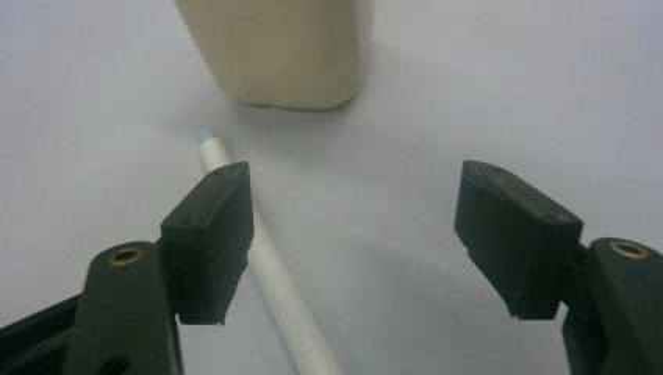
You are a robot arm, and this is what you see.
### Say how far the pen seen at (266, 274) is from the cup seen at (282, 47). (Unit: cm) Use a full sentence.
The real-world distance between the pen seen at (266, 274) and the cup seen at (282, 47) is approximately 9.6 centimetres.

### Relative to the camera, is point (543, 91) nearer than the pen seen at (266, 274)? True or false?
False

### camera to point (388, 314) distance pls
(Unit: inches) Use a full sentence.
Point (388, 314) sits 5.1 inches from the camera.

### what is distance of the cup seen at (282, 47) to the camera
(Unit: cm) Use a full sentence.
Looking through the camera, the cup seen at (282, 47) is about 14.7 centimetres away.

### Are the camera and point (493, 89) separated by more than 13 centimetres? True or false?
True

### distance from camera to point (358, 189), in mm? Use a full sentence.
The estimated depth of point (358, 189) from the camera is 159 millimetres.

